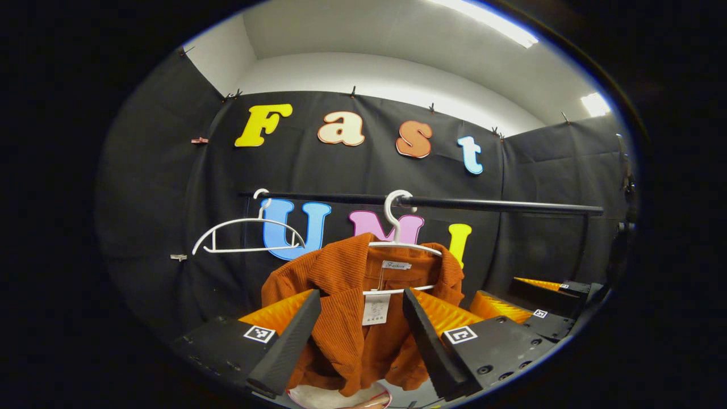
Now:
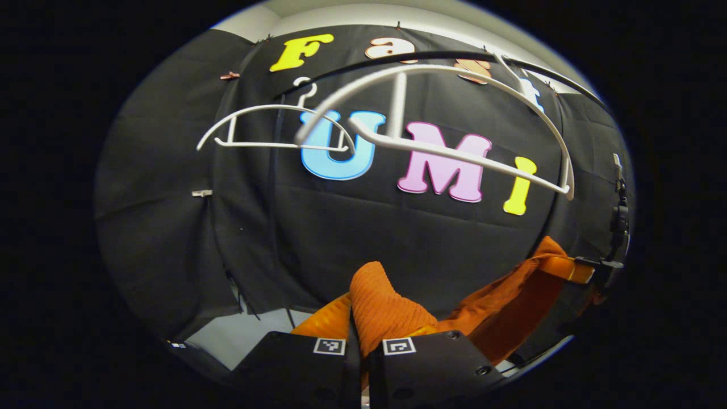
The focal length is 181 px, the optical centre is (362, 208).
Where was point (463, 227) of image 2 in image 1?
hidden
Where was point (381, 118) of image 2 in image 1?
[328, 208]
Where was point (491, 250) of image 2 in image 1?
hidden
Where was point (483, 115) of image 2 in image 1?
[419, 192]
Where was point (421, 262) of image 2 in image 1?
hidden
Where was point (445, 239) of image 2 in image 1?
hidden
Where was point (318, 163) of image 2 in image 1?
[278, 244]
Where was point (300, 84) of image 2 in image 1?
[259, 197]
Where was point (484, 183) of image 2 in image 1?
hidden
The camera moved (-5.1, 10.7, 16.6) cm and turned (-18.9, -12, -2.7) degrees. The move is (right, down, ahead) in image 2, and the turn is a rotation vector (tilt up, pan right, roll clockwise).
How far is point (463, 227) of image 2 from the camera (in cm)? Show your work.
Match in image 1: hidden, so can't triangulate
Depth by eye ≈ 60.9 cm
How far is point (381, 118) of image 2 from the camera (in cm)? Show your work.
Match in image 1: (328, 208)
Lens distortion: too large to triangulate
Depth by eye ≈ 58.6 cm
